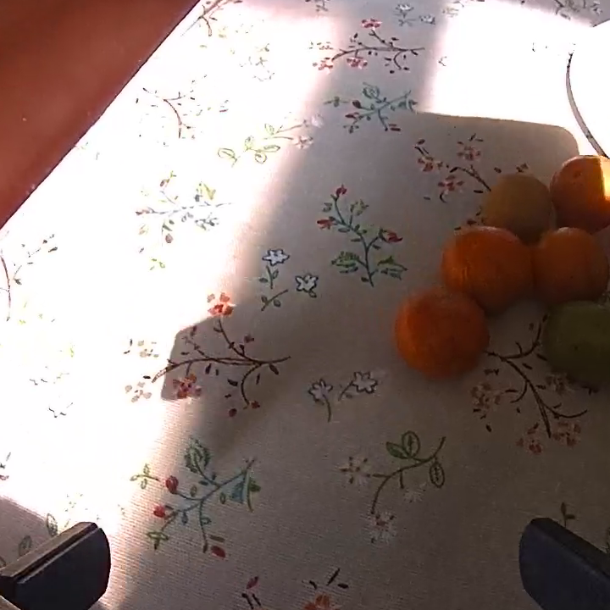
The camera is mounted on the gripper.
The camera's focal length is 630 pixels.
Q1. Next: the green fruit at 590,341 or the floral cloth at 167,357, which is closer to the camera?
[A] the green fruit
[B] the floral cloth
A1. A

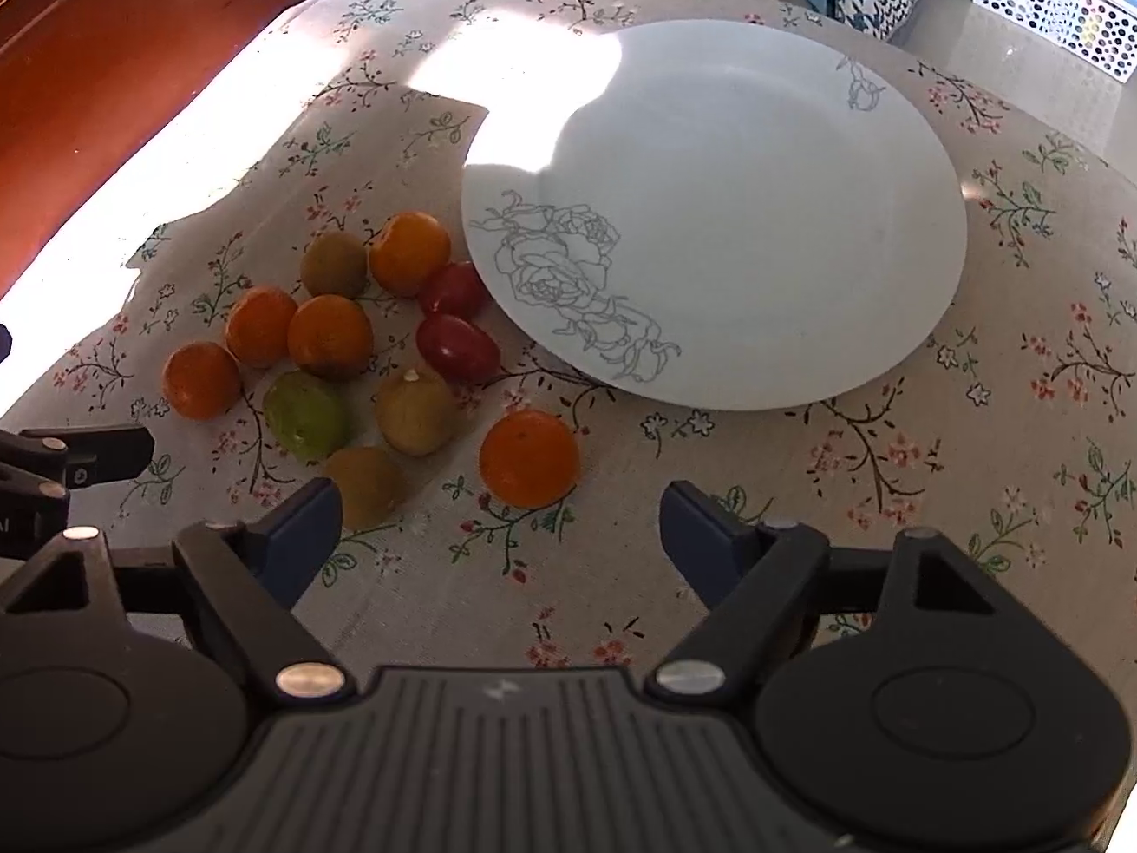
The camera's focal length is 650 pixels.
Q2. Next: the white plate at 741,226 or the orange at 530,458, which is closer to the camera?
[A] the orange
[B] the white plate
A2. A

